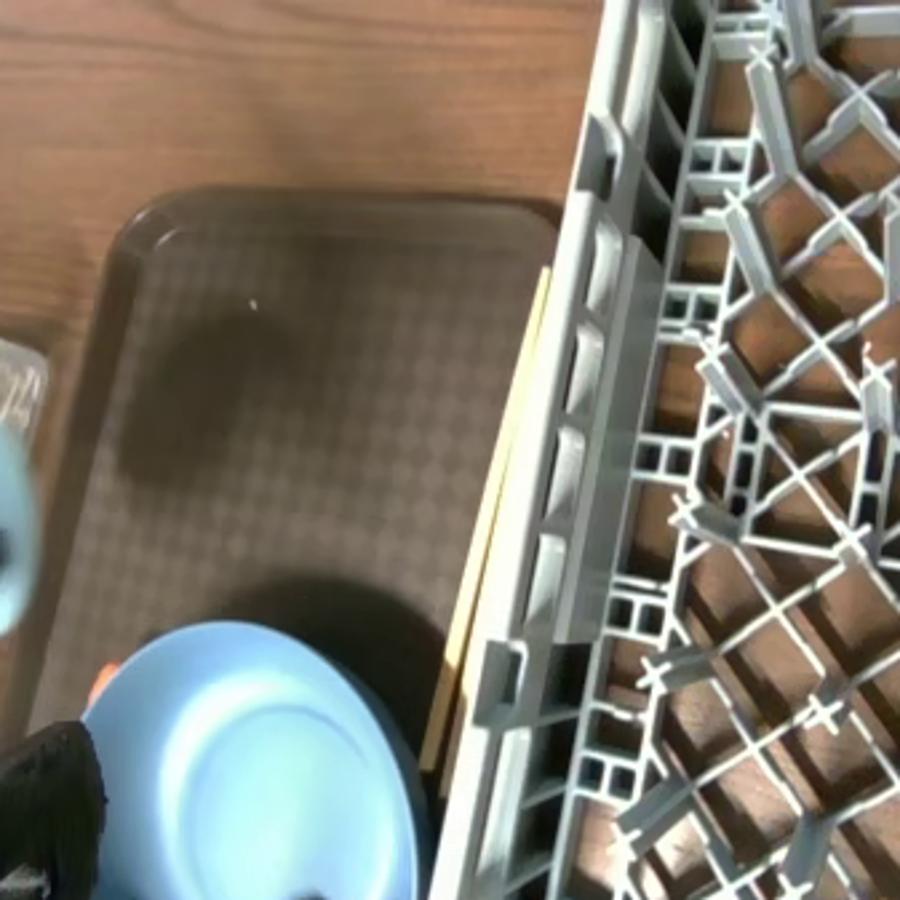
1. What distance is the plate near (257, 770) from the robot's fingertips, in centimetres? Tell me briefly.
The distance from the fingertips to the plate near (257, 770) is 37.7 cm.
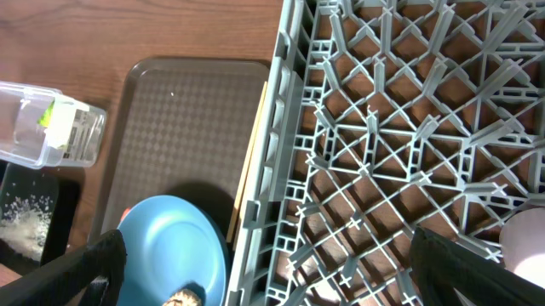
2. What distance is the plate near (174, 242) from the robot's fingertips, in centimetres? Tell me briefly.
The distance from the fingertips to the plate near (174, 242) is 37.6 cm.
